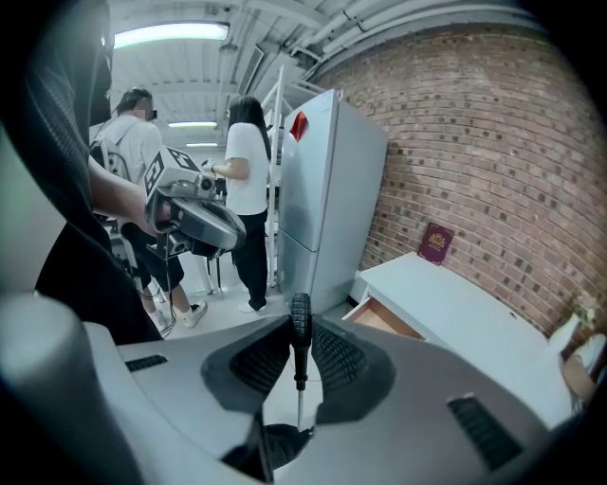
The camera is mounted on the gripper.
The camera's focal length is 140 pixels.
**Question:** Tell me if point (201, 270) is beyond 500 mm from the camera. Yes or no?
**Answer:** yes

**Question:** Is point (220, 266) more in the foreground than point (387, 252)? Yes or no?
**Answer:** no

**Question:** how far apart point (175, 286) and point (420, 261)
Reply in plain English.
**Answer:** The Euclidean distance from point (175, 286) to point (420, 261) measures 1575 mm.

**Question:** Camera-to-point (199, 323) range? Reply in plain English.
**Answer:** The camera is separated from point (199, 323) by 939 mm.

